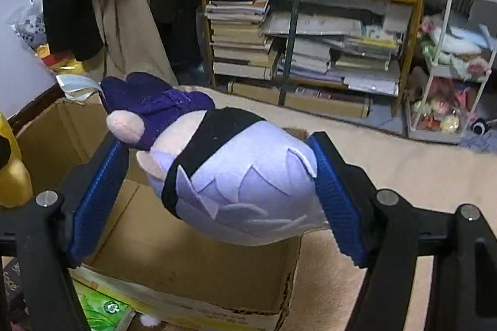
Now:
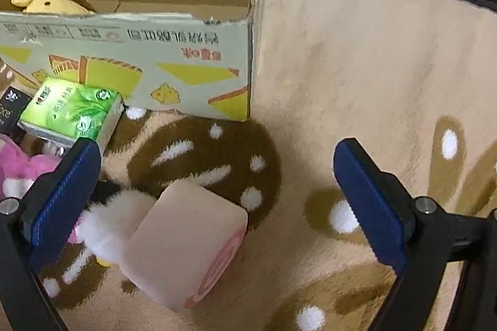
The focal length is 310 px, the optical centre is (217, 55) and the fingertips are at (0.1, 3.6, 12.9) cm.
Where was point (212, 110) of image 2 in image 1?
out of view
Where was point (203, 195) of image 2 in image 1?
out of view
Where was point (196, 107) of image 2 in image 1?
out of view
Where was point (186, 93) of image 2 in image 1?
[206, 327]
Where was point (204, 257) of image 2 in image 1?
out of view
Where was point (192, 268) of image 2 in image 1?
out of view
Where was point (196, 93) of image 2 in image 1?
[217, 329]
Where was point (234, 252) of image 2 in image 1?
out of view
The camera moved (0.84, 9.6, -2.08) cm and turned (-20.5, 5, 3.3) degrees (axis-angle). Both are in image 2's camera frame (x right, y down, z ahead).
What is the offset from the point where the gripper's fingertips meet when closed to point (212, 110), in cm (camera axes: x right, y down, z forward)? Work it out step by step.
Match in image 1: out of view, so can't triangulate
Depth ~ 24.4 cm
Right of the camera = (x - centre x) * depth / focal length = (212 - 217) * 24.4 / 310 = -0.4 cm
Down from the camera = (y - centre y) * depth / focal length = (110 - 55) * 24.4 / 310 = 4.3 cm
Offset = (right, down, depth) - fingertips = (-0.4, 4.3, 24.4) - (0.1, 3.6, 12.9) = (-0.5, 0.7, 11.5) cm
Between the fingers? no
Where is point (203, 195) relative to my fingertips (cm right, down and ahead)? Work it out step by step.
Match in image 1: out of view, so can't triangulate
Depth ~ 17.7 cm
Right of the camera ~ -0.9 cm
Down from the camera ~ 8.6 cm
Offset = (right, down, depth) - fingertips = (-0.9, 8.6, 17.7) - (0.1, 3.6, 12.9) = (-1.0, 5.0, 4.8) cm
Between the fingers? no
